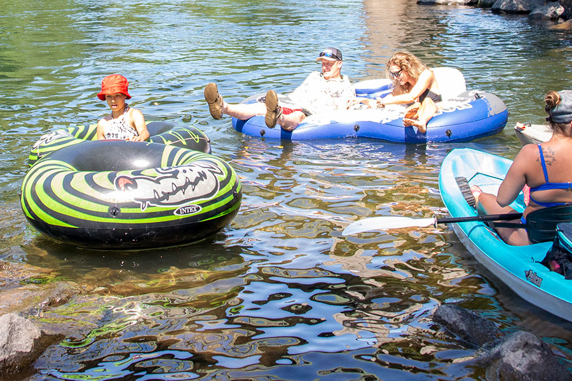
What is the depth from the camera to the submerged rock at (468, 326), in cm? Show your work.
Edges: (436, 307), (495, 342)
Real size across the line of sight ≈ 36.6 cm
Apparent size = √((495 - 436)² + (342 - 307)²) = 69 px
Focal length ≈ 810 px
Distance from the camera = focal length × real size / apparent size = 810 × 36.6 / 69 = 429.7 cm
